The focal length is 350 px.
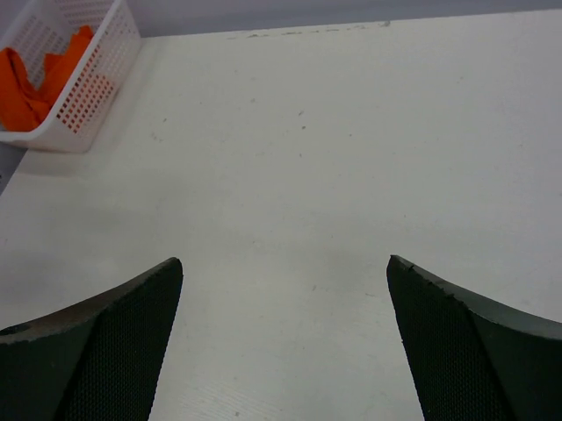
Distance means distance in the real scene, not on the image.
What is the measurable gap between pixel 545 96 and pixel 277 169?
342 mm

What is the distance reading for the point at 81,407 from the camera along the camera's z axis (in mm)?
78

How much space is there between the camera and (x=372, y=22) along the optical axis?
1.814 ft

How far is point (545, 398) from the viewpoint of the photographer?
6.1cm

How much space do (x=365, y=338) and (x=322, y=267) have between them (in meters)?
0.092

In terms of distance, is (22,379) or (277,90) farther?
(277,90)

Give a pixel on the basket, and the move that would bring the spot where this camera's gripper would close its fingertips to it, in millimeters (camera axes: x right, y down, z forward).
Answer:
(83, 96), offset (-340, -217, 422)

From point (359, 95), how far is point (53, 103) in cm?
58.6

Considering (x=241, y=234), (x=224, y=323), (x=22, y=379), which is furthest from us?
(x=241, y=234)

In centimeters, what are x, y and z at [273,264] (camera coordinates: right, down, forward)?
(-1.8, 6.0, 42.8)

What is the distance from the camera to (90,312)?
87 millimetres

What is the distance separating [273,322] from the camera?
39.9 cm

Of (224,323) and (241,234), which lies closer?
(224,323)

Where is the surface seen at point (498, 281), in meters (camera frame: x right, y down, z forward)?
(0.214, 0.067, 0.348)

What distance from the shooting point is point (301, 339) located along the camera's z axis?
1.255 ft

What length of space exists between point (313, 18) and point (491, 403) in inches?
24.99

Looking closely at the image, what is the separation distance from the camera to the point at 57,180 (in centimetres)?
61.6

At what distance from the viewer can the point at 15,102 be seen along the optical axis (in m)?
0.589
